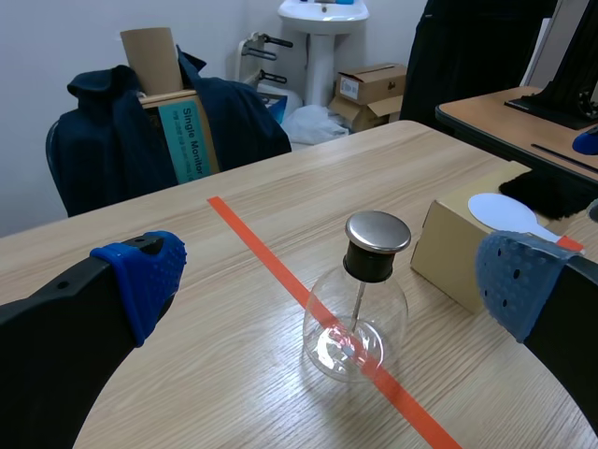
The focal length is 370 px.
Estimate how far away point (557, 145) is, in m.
0.772
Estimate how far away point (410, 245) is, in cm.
49.7
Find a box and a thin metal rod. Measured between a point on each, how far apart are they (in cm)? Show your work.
Box: at (177, 114), depth ≈ 61.0 cm
Thin metal rod: at (362, 284), depth ≈ 29.1 cm
Difference in the image plane ≈ 34.8 cm
Depth difference = 61.0 - 29.1 = 31.9 cm
Distance = sqrt(difference in the image plane^2 + depth difference^2) = sqrt(34.8^2 + 31.9^2) = 47.2 cm
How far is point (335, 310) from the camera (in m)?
0.307
